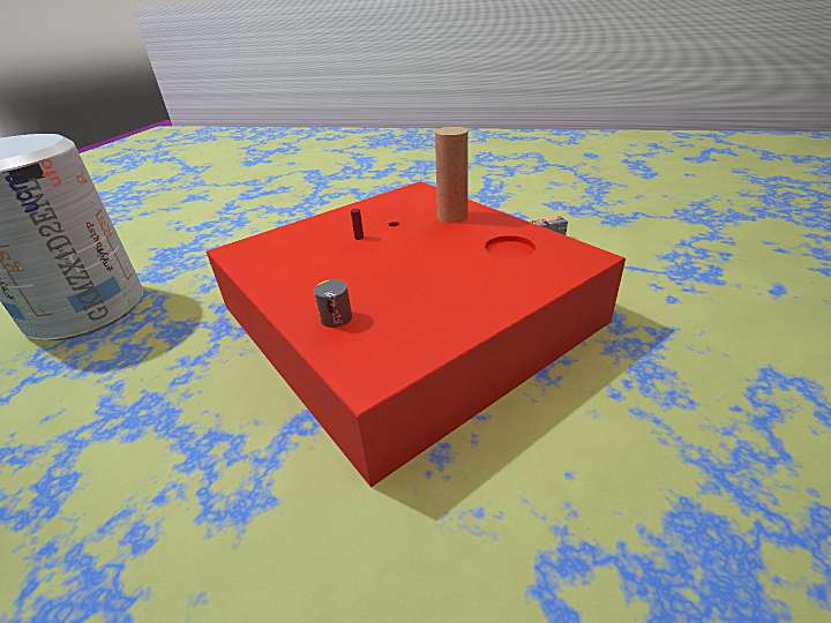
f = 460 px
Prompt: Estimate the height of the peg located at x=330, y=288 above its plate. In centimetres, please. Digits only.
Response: 1.7

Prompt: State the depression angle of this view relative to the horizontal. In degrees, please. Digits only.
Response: 35

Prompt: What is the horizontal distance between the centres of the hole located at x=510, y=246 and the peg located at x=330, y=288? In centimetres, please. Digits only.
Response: 11.2

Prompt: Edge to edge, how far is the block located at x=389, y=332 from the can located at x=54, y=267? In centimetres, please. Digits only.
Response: 6.3

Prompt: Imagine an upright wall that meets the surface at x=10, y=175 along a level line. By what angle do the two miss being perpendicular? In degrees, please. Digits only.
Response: 89

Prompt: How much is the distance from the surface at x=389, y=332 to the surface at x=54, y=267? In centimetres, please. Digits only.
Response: 20.8

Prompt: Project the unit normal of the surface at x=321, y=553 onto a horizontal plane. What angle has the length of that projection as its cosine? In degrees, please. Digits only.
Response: 90

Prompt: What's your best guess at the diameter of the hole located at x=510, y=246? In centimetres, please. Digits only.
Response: 2.9

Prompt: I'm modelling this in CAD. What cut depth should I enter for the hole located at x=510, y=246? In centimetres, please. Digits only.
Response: 0.4

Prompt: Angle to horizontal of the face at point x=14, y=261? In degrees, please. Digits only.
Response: 90

